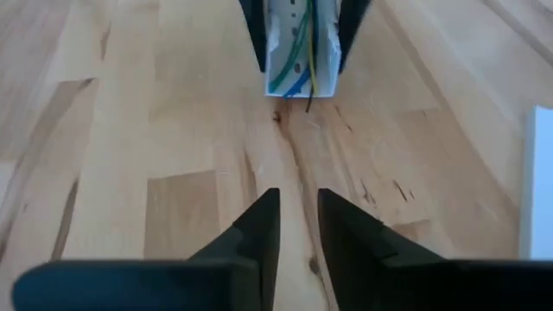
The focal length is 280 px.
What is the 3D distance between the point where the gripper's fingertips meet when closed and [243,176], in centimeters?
8.0

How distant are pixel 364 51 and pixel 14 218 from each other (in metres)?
0.28

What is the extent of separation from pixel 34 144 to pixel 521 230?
0.32 metres

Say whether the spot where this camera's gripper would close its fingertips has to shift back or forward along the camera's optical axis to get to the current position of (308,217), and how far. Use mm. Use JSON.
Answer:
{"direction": "forward", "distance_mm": 60}

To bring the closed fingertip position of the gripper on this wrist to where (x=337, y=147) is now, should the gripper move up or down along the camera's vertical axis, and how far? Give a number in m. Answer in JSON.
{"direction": "up", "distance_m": 0.025}

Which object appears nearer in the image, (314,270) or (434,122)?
(314,270)

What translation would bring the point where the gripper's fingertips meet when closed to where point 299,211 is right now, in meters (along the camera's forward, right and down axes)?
(0.062, 0.005, 0.015)

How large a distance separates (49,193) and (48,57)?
13.9cm

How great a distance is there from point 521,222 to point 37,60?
1.252ft

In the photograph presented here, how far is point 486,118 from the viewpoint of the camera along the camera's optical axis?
20.9cm

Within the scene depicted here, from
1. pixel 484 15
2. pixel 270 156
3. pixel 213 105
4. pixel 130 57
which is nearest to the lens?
pixel 270 156

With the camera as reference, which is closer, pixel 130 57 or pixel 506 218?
pixel 506 218

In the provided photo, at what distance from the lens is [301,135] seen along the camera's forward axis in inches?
7.89

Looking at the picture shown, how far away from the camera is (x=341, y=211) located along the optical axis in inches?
3.23

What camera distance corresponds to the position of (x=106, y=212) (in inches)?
6.65

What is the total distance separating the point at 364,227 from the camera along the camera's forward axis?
7.1 cm

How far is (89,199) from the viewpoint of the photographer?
0.17 metres

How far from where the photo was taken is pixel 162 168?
186 millimetres

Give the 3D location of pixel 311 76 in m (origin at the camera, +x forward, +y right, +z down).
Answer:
(0.203, 0.027, -0.058)

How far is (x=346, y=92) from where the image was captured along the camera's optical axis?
22.3 cm

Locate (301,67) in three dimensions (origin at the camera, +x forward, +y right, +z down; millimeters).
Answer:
(199, 20, -63)

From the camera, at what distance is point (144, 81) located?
0.23 m

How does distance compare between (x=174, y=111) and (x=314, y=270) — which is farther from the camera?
(x=174, y=111)

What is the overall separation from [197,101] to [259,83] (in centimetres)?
5.2

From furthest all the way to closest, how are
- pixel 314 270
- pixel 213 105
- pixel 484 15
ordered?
pixel 484 15, pixel 213 105, pixel 314 270

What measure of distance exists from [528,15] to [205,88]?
1.065ft

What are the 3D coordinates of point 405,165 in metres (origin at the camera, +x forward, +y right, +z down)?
(0.188, 0.089, 0.006)
